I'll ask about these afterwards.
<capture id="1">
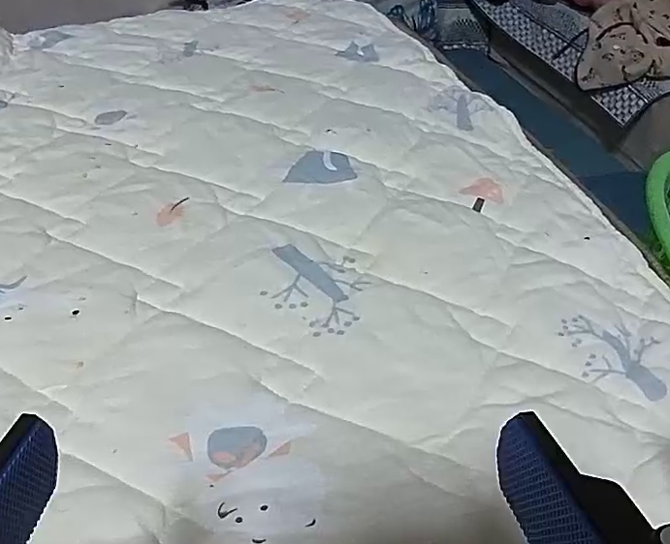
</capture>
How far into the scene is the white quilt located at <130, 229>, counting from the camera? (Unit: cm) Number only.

29.6

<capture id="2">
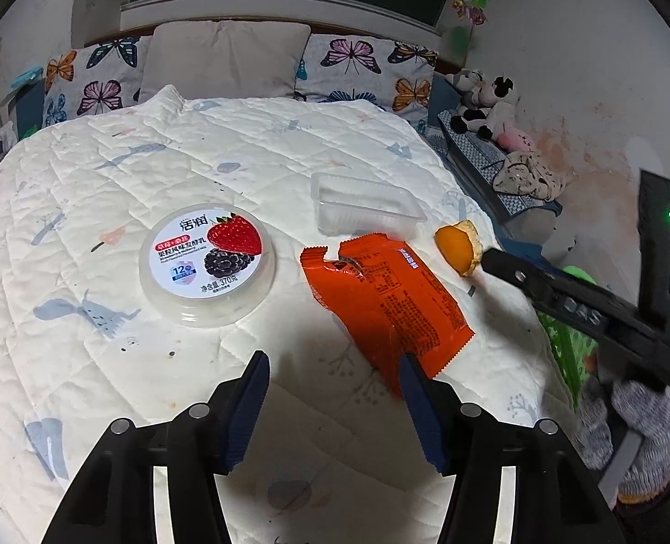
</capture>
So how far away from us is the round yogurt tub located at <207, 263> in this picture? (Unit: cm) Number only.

15.7

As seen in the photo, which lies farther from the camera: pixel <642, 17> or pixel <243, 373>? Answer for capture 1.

pixel <642, 17>

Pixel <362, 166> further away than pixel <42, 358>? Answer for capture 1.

yes

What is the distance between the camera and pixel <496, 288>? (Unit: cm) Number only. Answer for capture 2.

23.0

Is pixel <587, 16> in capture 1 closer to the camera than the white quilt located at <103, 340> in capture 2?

no

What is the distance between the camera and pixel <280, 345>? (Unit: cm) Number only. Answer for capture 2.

15.6

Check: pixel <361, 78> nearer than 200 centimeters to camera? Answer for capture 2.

yes

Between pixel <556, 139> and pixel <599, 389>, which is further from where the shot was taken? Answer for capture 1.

pixel <556, 139>

